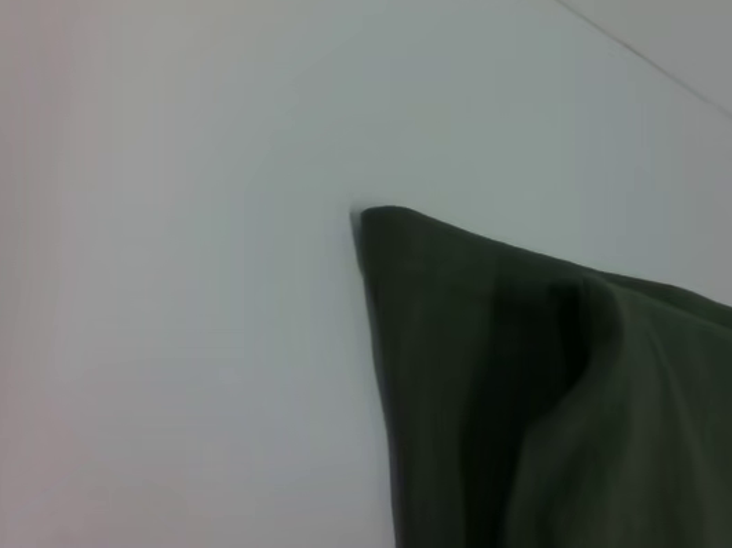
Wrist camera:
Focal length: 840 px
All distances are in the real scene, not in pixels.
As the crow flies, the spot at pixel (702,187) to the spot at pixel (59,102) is 11 inches.
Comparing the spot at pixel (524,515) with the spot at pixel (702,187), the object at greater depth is the spot at pixel (702,187).
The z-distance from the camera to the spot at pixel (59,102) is 8 inches.
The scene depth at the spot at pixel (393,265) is 9 inches.
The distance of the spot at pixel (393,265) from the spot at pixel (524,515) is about 3 inches.
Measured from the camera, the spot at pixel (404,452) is 8 inches away.
